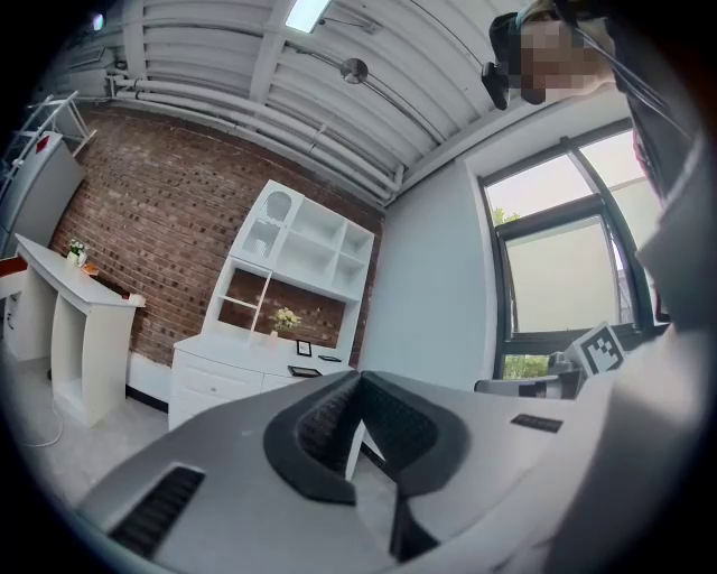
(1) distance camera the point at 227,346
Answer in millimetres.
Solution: About 720 millimetres.
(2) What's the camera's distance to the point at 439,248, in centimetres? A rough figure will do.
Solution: About 120 centimetres.
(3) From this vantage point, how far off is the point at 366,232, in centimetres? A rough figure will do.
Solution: About 146 centimetres.
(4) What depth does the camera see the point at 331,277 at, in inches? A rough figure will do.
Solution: About 48 inches.
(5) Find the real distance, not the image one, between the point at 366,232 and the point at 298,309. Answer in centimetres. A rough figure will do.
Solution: About 89 centimetres.
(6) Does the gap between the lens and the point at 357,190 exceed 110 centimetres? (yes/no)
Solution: Yes.
